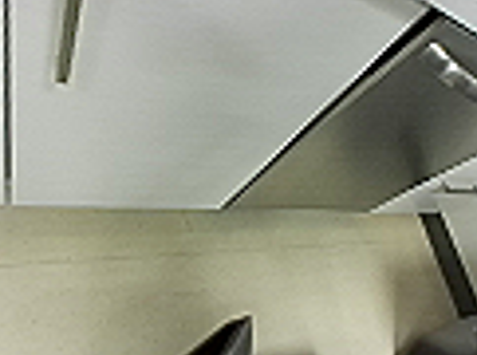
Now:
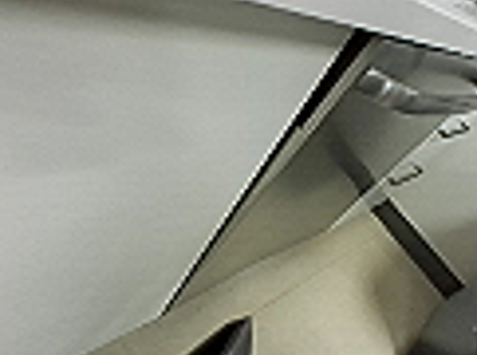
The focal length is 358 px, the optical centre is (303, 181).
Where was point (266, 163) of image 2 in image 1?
[337, 99]
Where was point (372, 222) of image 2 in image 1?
[417, 227]
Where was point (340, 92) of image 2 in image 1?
[406, 55]
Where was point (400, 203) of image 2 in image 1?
[449, 218]
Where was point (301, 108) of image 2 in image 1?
[375, 60]
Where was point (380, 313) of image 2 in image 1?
[393, 301]
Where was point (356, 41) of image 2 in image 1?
[429, 17]
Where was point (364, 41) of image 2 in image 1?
[433, 18]
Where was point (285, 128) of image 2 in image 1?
[359, 73]
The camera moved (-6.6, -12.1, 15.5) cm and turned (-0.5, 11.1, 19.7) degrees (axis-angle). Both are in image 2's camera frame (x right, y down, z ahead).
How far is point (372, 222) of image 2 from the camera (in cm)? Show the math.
Match in image 1: (417, 227)
Lens distortion: small
With the camera's turn undone = (417, 227) rotated by (0.5, -11.1, -19.7) degrees = (353, 194)
Shift in y = 194 - 222 = -28 px
Pixels from centre = 194 - 181 = 13 px
Depth = (focal length * move down - pixels from centre * move ahead) / shift = (358 * (-12.1) - 13 * 15.5) / (-28) = (-4331.8 - 201.5) / (-28) = -4533.3 / (-28) = 161.9 cm
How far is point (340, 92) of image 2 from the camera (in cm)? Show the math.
Match in image 1: (406, 55)
Lens distortion: small
With the camera's turn undone = (406, 55) rotated by (0.5, -11.1, -19.7) degrees = (288, 39)
Shift in y = 39 - 92 = -53 px
Pixels from centre = 39 - 181 = -142 px
Depth = (focal length * move down - pixels from centre * move ahead) / shift = (358 * (-12.1) - (-142) * 15.5) / (-53) = (-4331.8 - (-2201)) / (-53) = -2130.8 / (-53) = 40.2 cm
